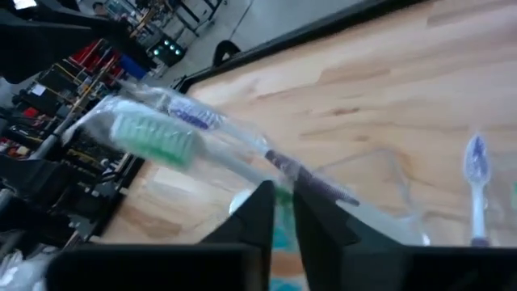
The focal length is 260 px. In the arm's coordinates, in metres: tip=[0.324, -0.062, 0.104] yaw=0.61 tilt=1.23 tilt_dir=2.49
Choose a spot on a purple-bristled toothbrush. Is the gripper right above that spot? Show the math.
Purple-bristled toothbrush: pixel (477, 166)
Where the gripper would land: (390, 266)
Error right in the image ≈ 0.074 m
Error up in the image ≈ 0.048 m
Image right, in the arm's axes = (cos(yaw), sin(yaw)) = (cos(0.61), sin(0.61)) = (0.820, 0.573)
Image up, in the arm's axes = (-sin(yaw), cos(yaw)) = (-0.573, 0.820)
Move = error right × image right + error up × image up = 0.074 × (0.820, 0.573) + 0.048 × (-0.573, 0.820) = (0.033, 0.082) m
Target = tip + move = (0.324, -0.062) + (0.033, 0.082) = (0.357, 0.020) m
Length of the move = √(0.033² + 0.082²) = 0.088 m
Lined up (within 0.02 m)? 0.088 ≥ 0.02, so no
